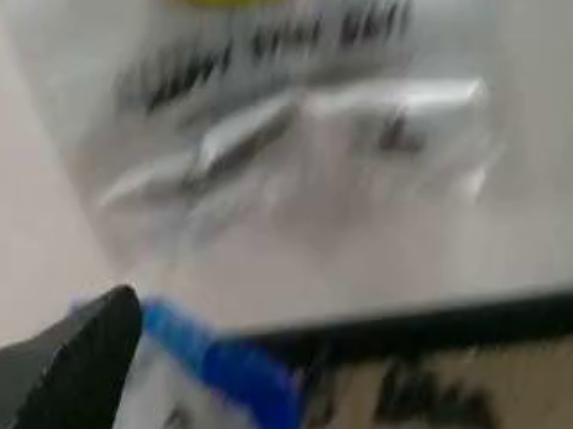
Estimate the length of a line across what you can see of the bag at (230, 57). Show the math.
Actual span ≈ 32.5 cm
Endpoints: (21, 61), (494, 53)
Span in pixels = √((494 - 21)² + (61 - 53)²) = 473 px
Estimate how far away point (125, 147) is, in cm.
45.4
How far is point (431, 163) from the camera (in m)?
0.427
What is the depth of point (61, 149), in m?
0.440
